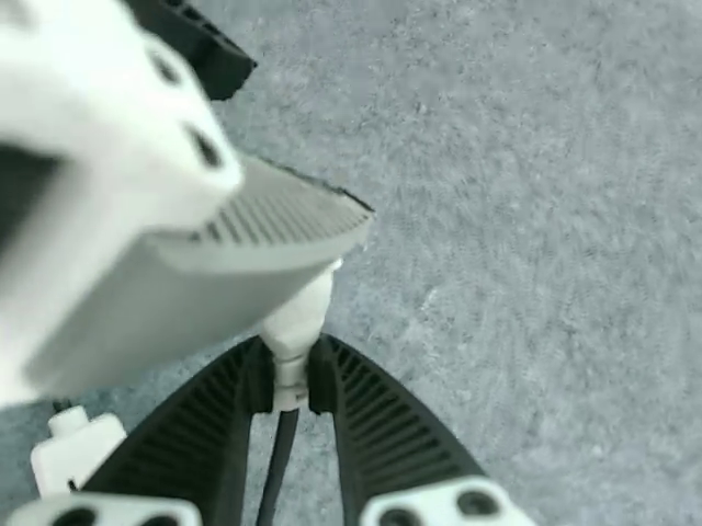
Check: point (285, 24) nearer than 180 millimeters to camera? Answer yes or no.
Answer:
no
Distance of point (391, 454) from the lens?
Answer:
89 millimeters
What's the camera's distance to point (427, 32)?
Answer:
299 millimeters
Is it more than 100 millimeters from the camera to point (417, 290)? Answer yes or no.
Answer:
yes
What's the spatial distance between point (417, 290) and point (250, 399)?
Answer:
145 millimeters
